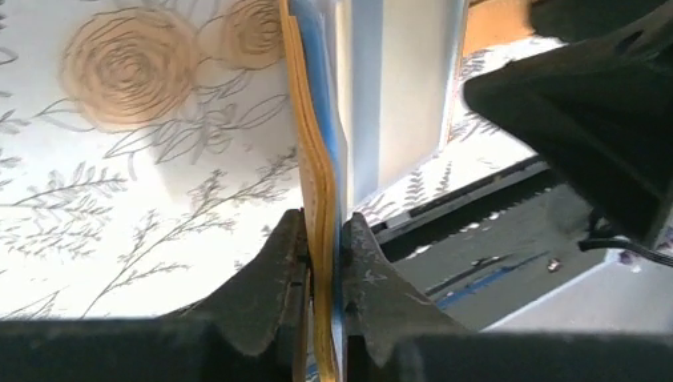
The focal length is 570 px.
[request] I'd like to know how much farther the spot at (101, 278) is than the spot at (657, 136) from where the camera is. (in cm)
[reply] 5.8 centimeters
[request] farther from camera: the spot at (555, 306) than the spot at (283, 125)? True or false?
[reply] true
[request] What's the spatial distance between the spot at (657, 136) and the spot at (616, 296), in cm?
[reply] 42.2 centimeters
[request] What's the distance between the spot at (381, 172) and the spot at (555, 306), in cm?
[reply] 30.9 centimeters
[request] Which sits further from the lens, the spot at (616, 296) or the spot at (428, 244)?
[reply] the spot at (616, 296)
